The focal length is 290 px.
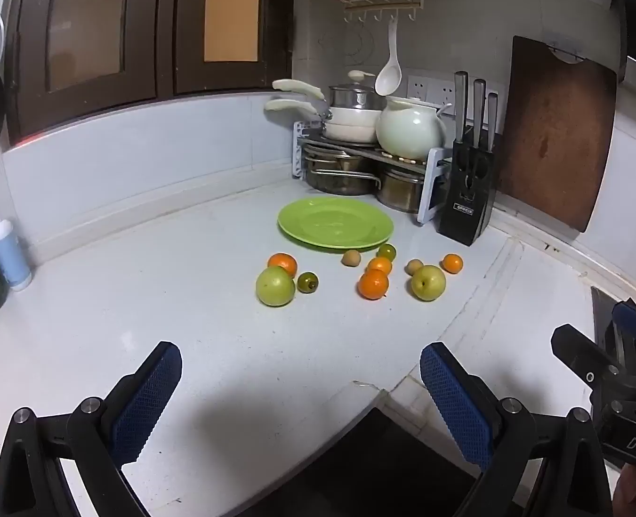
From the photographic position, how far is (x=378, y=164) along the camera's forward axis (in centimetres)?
70.1

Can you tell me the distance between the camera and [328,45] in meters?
0.650

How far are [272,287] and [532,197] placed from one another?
607mm

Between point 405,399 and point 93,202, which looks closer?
point 405,399

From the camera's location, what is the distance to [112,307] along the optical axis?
0.332 m

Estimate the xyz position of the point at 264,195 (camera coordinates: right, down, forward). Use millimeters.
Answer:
(-130, -155, 694)

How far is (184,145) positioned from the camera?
1.852 ft

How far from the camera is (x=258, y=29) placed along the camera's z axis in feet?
1.996

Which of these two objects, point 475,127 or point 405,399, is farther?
point 475,127

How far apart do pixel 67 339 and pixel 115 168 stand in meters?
0.369

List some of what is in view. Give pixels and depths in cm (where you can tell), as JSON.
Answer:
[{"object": "yellow-green apple", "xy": [428, 282], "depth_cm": 37.2}, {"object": "green apple", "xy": [275, 286], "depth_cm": 34.7}, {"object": "black knife block", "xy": [466, 210], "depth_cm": 52.2}, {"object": "pump bottle", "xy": [7, 247]}, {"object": "pot rack", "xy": [431, 187], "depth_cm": 54.0}, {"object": "empty green plate", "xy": [334, 224], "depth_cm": 56.9}]

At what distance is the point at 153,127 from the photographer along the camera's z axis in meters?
0.493

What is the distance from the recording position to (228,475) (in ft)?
0.598

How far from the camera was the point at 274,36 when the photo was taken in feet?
2.096

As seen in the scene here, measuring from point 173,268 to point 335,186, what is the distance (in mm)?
447

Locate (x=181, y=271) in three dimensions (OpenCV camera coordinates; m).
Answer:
(-0.212, 0.021, 0.415)

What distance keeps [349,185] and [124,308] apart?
56.8cm

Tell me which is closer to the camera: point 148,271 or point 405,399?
point 405,399
